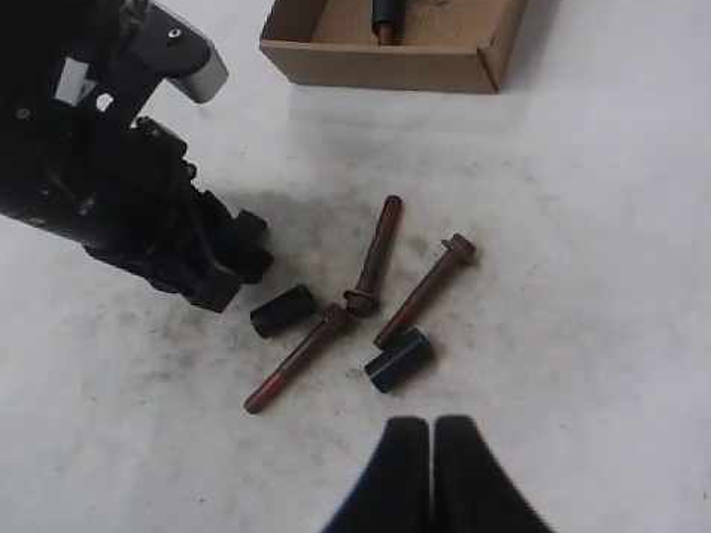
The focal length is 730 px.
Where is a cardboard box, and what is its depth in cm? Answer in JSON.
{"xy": [467, 64], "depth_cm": 41.8}
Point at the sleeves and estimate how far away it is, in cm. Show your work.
Position in the image: (401, 361)
Opposite edges: (372, 385), (427, 338)
Size in pixels = √((427 − 372)² + (385 − 338)²) = 72 px
True size ≈ 3.7 cm
Depth = focal length × true size ÷ size in pixels = 730 × 3.7 ÷ 72 = 37.5 cm
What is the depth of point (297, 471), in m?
0.382
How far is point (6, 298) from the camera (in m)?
0.503
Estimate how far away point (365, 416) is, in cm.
38.3
